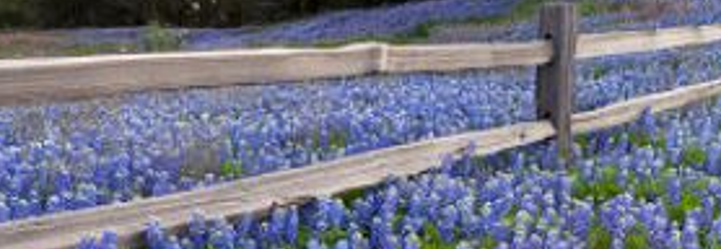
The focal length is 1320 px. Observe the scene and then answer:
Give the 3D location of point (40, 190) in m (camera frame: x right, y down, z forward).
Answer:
(-1.46, 0.30, 5.99)

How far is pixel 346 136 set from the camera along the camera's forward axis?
7754 millimetres

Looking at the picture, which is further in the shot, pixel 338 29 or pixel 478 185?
pixel 338 29

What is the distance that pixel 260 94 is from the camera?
11.4 metres

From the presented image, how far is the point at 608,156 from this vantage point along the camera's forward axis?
285 inches

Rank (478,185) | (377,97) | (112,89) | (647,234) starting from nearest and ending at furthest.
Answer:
(112,89) < (647,234) < (478,185) < (377,97)

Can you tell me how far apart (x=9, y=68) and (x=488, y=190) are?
2.65 m

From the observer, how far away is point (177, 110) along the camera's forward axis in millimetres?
10083

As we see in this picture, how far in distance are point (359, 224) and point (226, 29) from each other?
72.8 feet

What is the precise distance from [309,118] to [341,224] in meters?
2.92

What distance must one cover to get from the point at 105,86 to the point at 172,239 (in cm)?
63

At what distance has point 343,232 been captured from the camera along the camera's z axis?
5340mm

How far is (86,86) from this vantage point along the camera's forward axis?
13.9ft

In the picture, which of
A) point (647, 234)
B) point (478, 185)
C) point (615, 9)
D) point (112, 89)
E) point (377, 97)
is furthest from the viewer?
point (615, 9)

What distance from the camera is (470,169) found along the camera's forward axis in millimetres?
6614

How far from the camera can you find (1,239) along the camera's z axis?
13.6ft

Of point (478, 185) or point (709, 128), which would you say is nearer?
point (478, 185)

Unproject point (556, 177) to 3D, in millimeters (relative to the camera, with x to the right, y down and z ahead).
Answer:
(935, 256, 6378)

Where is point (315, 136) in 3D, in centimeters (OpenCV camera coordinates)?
(-27, 7, 772)

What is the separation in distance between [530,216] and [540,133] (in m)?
1.83

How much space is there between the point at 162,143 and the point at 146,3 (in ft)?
69.7

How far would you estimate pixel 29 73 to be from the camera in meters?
3.97

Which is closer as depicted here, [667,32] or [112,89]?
[112,89]
